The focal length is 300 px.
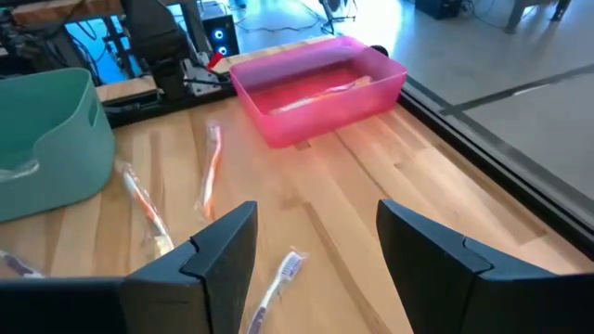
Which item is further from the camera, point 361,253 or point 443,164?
point 443,164

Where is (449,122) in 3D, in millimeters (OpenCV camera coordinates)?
(232, -63, 452)

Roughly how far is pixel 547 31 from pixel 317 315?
3.50 m

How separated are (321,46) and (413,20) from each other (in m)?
3.03

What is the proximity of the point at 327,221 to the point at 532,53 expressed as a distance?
291.7 centimetres

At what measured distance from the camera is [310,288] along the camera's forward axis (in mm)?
302

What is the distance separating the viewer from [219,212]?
0.38 m

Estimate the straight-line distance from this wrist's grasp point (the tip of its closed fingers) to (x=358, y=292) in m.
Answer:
0.22

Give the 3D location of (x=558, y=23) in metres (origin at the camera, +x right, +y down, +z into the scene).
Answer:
(2.391, -1.281, 2.722)

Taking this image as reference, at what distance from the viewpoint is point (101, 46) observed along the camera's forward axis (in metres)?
2.28

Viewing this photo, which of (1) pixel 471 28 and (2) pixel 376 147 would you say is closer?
(2) pixel 376 147

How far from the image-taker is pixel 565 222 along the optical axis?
318 mm

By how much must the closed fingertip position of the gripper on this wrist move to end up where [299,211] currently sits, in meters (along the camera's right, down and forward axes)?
(-0.006, 0.040, 0.264)

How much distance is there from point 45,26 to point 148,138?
1.19 m

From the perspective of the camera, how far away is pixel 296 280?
12.15 inches

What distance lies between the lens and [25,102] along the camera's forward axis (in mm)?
450

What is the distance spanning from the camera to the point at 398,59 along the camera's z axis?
8.212ft

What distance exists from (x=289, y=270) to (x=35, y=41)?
1.60m

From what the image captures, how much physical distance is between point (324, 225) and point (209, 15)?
84.78 inches

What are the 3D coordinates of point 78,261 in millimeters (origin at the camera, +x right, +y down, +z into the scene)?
(-249, 111, 344)

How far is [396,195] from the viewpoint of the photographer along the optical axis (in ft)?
1.25

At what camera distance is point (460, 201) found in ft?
1.20

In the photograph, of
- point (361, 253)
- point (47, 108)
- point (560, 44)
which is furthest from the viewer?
point (560, 44)

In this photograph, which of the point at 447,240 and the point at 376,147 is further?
the point at 376,147

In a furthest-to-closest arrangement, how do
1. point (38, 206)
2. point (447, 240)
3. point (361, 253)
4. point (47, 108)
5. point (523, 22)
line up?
point (523, 22) → point (47, 108) → point (38, 206) → point (361, 253) → point (447, 240)

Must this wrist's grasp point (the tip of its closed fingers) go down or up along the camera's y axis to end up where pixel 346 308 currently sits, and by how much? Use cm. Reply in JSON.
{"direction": "down", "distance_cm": 11.8}

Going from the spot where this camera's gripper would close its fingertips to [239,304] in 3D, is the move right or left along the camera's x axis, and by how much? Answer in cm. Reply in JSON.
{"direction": "left", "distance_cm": 2.6}
